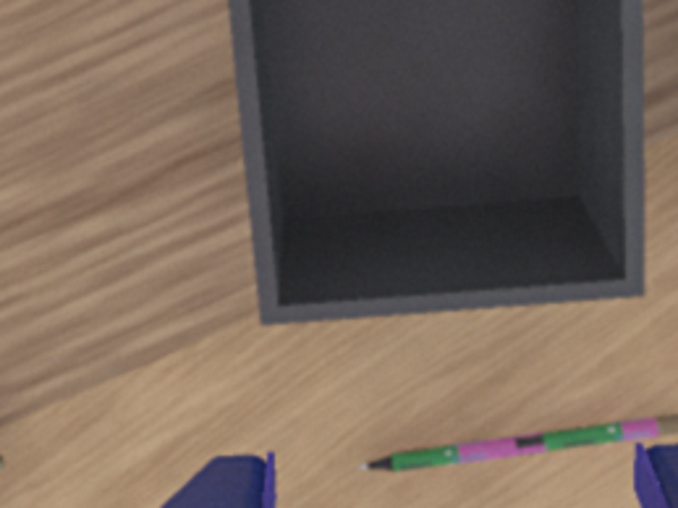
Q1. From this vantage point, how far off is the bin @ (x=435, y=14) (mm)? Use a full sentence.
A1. The z-distance from the camera to the bin @ (x=435, y=14) is 531mm.

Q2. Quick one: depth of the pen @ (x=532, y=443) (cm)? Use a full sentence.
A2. The distance between the lens and the pen @ (x=532, y=443) is 58.9cm.

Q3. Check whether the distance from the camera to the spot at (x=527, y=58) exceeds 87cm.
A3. No

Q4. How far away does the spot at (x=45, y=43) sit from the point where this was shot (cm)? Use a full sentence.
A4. From the viewpoint of this photo, the spot at (x=45, y=43) is 53.5cm away.

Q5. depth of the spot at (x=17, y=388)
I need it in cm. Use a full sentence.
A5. From the lens, the spot at (x=17, y=388) is about 58.4cm away.

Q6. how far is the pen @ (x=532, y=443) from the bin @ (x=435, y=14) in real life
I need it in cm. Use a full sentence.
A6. The bin @ (x=435, y=14) and the pen @ (x=532, y=443) are 17.8cm apart.

